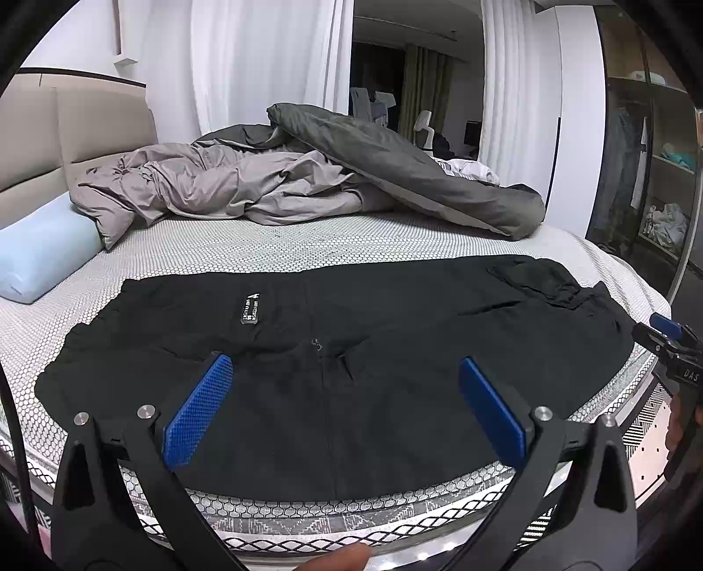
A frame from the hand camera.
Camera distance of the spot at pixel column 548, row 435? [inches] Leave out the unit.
2.1
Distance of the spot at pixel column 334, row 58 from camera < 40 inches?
no
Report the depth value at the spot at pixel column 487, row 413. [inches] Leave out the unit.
3.2
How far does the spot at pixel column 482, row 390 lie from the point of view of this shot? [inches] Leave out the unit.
3.5
